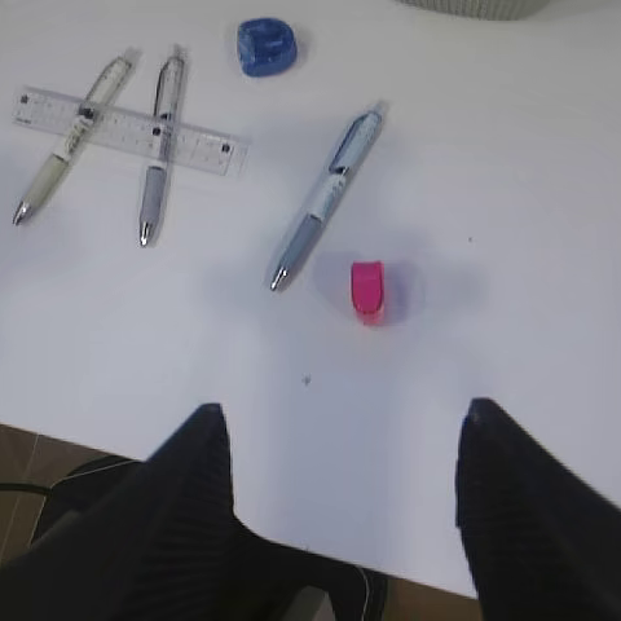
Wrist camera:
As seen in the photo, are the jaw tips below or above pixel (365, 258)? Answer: Below
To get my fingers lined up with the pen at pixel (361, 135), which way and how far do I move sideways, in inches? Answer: 0.8in right
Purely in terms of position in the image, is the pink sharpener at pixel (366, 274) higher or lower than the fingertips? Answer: Higher
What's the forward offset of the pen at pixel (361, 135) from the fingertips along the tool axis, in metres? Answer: 0.324m
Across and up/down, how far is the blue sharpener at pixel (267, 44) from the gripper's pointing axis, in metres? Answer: 0.041m left, then 0.043m up
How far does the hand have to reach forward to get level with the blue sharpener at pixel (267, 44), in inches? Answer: 14.1in
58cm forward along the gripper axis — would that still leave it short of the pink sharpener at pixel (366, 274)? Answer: No
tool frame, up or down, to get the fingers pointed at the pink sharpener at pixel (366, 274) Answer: Down
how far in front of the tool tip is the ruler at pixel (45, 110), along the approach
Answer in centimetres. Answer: 36.8cm
